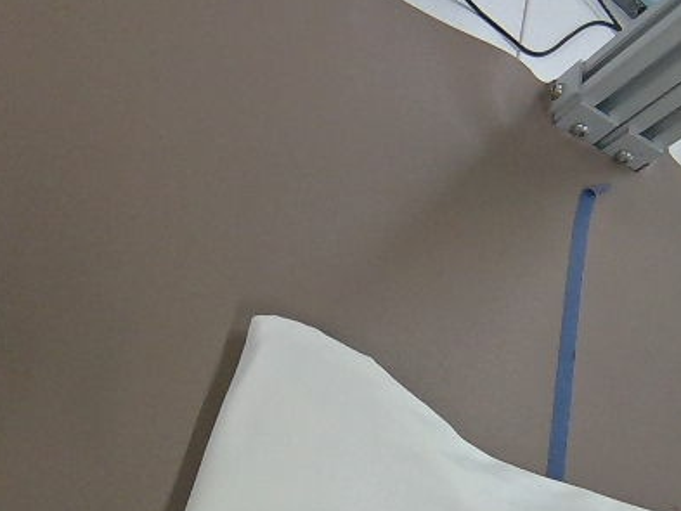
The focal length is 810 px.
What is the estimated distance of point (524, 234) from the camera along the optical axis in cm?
41.9

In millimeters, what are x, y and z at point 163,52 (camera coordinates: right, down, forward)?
(-78, -90, 360)

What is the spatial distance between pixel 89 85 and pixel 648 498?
0.318m

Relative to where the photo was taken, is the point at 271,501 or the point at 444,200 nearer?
the point at 271,501

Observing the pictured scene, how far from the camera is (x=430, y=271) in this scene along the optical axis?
14.96 inches

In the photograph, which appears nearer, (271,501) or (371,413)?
(271,501)

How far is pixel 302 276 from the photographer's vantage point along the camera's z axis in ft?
1.131

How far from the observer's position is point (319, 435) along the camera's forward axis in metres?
0.317

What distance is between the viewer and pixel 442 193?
0.404 m

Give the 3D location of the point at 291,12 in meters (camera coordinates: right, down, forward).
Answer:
(-0.024, -0.120, 0.407)

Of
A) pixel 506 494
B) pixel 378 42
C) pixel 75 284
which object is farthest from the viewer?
pixel 378 42

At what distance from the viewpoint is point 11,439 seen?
0.263 m

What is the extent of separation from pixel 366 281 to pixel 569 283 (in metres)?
0.122

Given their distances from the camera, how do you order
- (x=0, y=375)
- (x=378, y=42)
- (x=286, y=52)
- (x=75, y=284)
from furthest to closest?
(x=378, y=42) > (x=286, y=52) > (x=75, y=284) > (x=0, y=375)

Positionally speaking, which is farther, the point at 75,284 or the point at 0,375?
the point at 75,284

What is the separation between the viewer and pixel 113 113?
334 millimetres

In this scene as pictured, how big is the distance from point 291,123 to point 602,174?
7.62 inches

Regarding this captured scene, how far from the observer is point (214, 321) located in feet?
1.037

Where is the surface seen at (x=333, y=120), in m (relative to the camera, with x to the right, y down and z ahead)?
(-0.003, -0.065, 0.390)

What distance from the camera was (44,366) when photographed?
27.8 centimetres

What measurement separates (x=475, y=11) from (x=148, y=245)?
0.426m

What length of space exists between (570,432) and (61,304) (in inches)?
9.36

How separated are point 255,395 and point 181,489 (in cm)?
4.7
